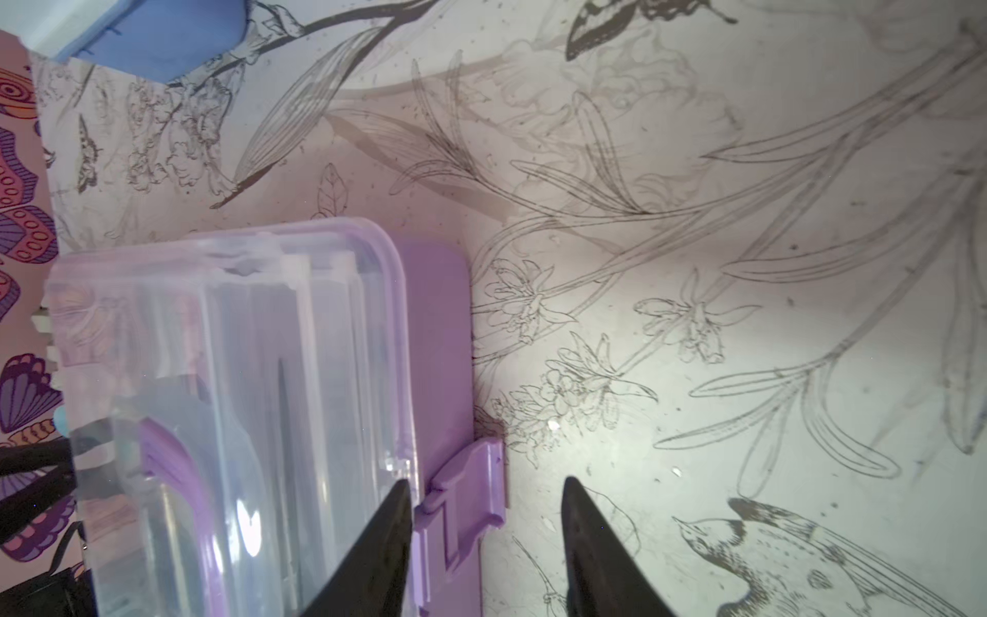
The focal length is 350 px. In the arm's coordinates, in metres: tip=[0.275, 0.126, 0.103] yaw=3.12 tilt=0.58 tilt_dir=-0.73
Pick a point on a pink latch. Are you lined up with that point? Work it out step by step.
Pink latch: at (460, 510)
Spot straight below the gripper: (569, 390)
Error right in the image: about -0.044 m
Error up in the image: about -0.053 m
Image right, in the arm's axes = (cos(yaw), sin(yaw)) = (cos(3.12), sin(3.12)) = (-1.000, 0.022)
Image up, in the arm's axes = (-sin(yaw), cos(yaw)) = (-0.022, -1.000)
Move = error right * image right + error up * image up = -0.044 * (-1.000, 0.022) + (-0.053) * (-0.022, -1.000) = (0.045, 0.052) m
Goal = tip + move = (0.275, 0.126) + (0.045, 0.052) = (0.320, 0.178) m
Length of the move = sqrt(0.045^2 + 0.052^2) = 0.069 m
Lined up (within 0.02 m)? 0.069 >= 0.02, so no
